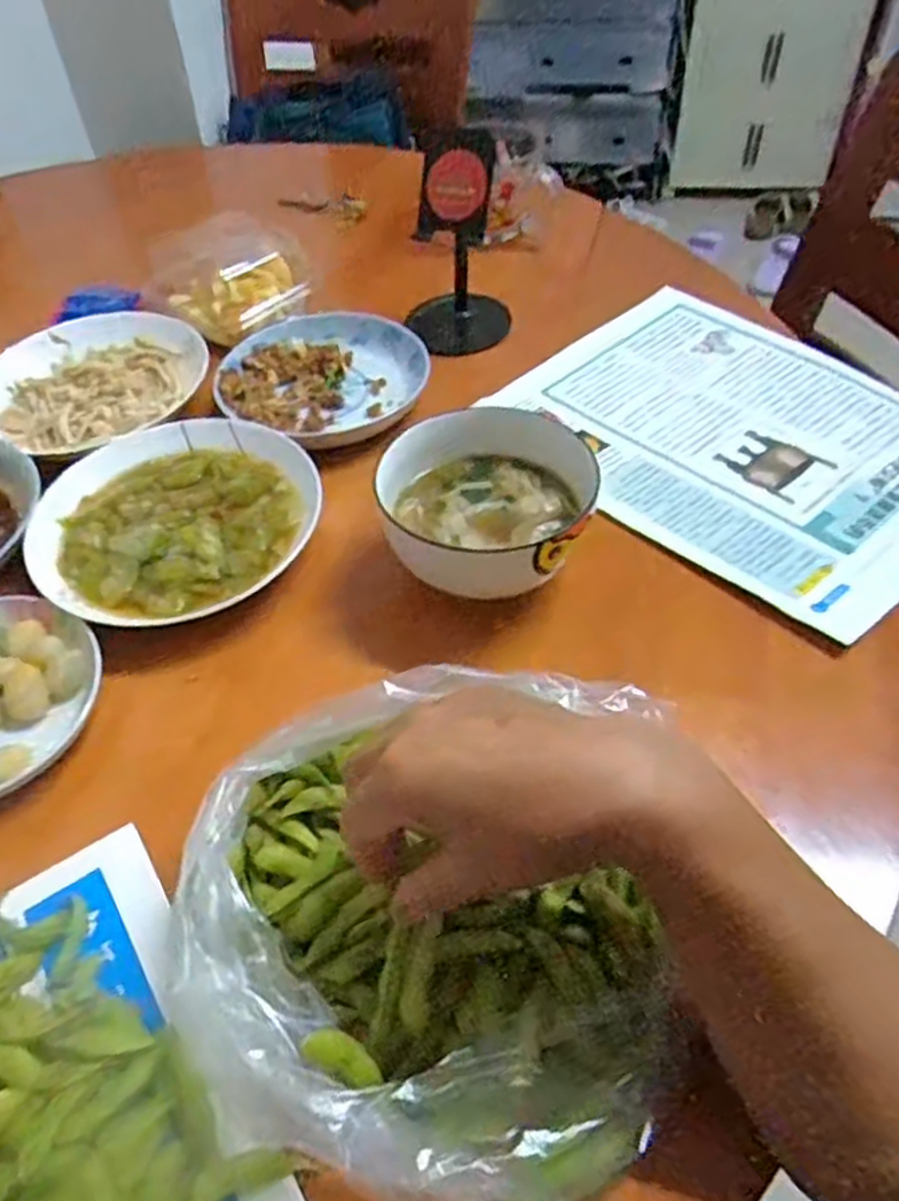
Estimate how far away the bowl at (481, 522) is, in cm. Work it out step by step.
Opposite edges: (373, 488), (600, 488)
True size ≈ 14.7 cm
Size in the image = 600 - 373 = 227 px
Focal length ≈ 810 px
Depth = focal length × true size / size in the image = 810 × 14.7 / 227 = 52.5 cm
